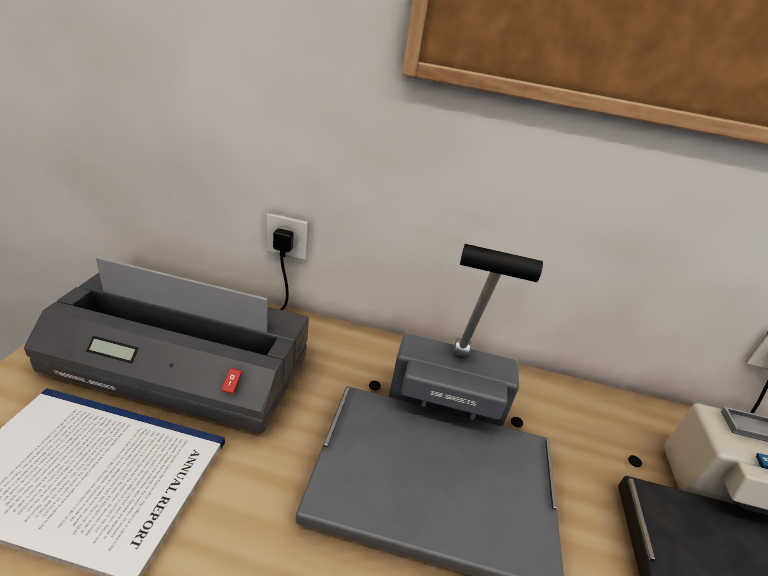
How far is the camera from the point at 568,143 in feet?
2.430

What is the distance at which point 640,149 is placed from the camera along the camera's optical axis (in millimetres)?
724

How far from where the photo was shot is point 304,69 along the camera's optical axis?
2.509 ft

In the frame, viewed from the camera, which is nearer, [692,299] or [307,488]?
[307,488]

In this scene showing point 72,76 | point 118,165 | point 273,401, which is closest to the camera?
point 273,401

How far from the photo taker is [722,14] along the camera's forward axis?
2.000 feet

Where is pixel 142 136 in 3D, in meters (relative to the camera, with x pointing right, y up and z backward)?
(-0.453, 0.284, -0.887)

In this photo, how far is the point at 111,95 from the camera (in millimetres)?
858

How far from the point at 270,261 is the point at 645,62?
724 mm

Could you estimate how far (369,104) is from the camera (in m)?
0.772

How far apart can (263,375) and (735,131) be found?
0.768m

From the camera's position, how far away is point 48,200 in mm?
1013

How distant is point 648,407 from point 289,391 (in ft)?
2.256

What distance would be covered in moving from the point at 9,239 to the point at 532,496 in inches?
48.43

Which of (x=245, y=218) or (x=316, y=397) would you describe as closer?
(x=316, y=397)

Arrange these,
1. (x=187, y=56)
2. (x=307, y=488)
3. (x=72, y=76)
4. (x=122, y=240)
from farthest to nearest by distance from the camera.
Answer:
1. (x=122, y=240)
2. (x=72, y=76)
3. (x=187, y=56)
4. (x=307, y=488)

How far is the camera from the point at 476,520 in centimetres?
63.9

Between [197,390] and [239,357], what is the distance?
77mm

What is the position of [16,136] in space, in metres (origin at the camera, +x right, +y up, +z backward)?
(-0.735, 0.303, -0.945)

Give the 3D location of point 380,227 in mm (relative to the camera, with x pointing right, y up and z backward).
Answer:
(-7, 113, -883)

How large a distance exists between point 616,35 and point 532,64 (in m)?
0.111

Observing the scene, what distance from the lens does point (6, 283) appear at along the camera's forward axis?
3.857 ft

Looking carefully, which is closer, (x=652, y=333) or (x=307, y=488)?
(x=307, y=488)
